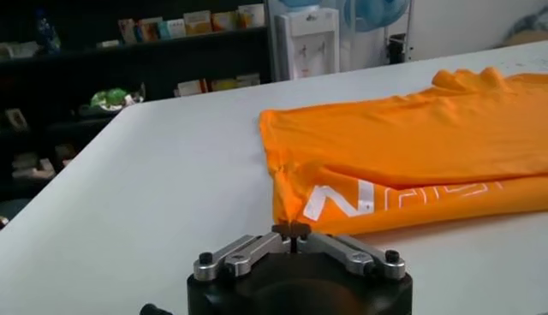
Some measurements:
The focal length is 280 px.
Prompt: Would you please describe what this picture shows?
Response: A black and silver gripper is at the edge of an orange piece of clothing with white lettering on a white table, with dark shelves and a water dispenser in the background.

Prompt: Any idea how far the T-shirt at [412, 145] is from the surface at [417, 265]? I need it in inches. No need to be exact.
Response: The estimated distance from the surface at [417, 265] to the T-shirt at [412, 145] is 7 inches.

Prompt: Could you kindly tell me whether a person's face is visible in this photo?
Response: No, there isn't one visible.

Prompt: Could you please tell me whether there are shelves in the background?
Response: Yes, there are.

